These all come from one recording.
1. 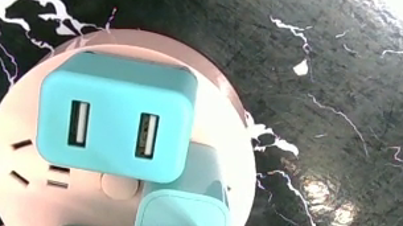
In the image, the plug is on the left.
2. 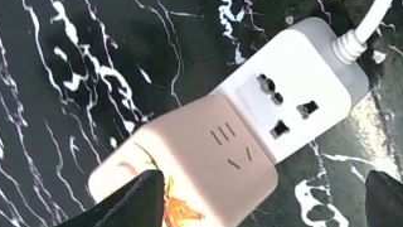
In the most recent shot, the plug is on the right.
